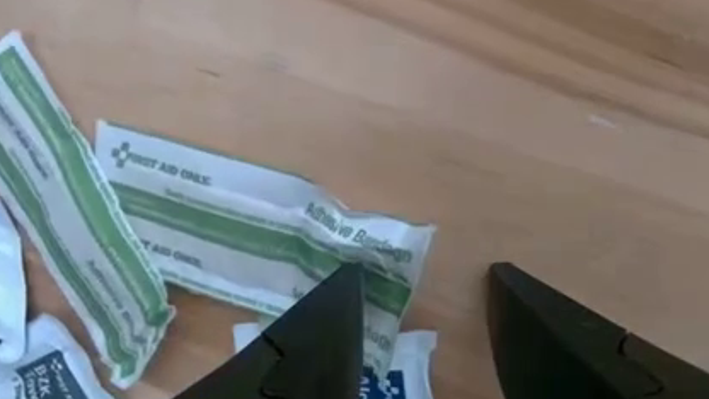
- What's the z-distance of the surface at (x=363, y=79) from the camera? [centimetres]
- 10.5 cm
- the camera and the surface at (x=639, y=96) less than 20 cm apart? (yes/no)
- yes
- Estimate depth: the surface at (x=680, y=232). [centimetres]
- 9.2 cm
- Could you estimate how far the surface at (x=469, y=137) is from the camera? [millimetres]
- 101 mm
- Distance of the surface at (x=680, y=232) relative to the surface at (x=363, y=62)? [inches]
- 2.5 in
